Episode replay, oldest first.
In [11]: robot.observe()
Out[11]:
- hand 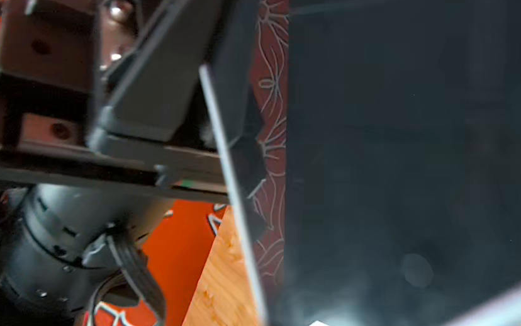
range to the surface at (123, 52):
123mm
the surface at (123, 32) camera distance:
130mm
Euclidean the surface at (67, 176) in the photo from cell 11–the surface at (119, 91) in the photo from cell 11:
32mm
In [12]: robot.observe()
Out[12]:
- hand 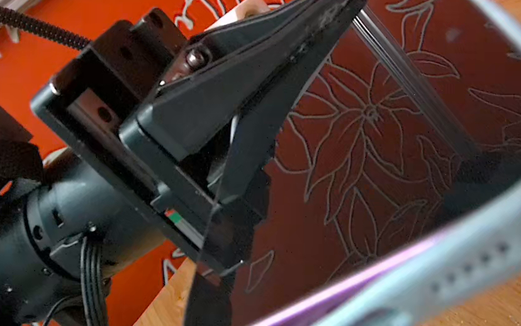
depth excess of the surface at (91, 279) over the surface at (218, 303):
94mm
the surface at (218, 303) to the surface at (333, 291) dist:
25mm
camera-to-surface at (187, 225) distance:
156mm
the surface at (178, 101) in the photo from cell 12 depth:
133mm
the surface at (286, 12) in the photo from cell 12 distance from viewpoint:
149mm
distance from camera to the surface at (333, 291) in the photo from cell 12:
58mm
